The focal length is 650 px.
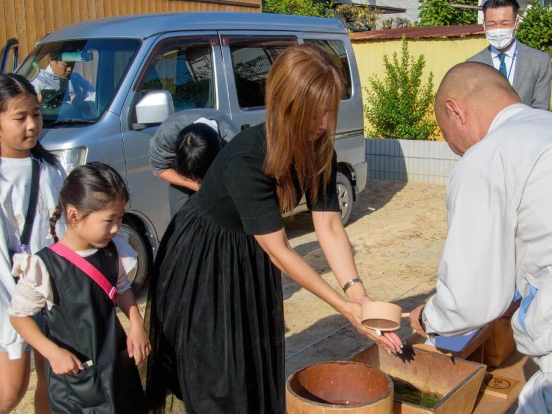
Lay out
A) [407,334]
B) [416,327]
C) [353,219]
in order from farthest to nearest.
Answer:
[353,219]
[407,334]
[416,327]

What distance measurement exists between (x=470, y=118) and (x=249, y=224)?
0.90 metres

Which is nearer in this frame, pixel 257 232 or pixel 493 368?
pixel 257 232

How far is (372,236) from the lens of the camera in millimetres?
7217

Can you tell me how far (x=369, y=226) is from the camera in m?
7.74

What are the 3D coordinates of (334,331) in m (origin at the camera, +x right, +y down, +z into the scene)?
(0.42, 0.89, 4.65)

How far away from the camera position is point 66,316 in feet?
7.96

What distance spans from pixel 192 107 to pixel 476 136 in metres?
3.82

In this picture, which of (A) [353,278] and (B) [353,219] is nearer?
(A) [353,278]

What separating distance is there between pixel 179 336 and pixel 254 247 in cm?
47

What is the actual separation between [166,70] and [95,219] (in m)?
3.20

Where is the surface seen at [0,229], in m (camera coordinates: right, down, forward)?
(-1.09, 0.09, 2.61)

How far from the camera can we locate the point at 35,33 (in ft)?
29.5

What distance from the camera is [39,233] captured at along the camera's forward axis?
275 cm

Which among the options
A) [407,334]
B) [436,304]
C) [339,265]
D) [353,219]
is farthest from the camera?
[353,219]

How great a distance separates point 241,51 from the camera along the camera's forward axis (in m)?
5.98

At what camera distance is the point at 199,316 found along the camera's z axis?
263 centimetres

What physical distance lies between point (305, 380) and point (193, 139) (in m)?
1.45

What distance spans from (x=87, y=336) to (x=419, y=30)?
37.0 feet

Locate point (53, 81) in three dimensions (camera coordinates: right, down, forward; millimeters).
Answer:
(-1793, -1012, 5329)

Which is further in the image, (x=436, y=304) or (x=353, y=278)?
(x=353, y=278)

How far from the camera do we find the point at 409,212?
27.6 ft

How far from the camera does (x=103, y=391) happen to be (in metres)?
2.43
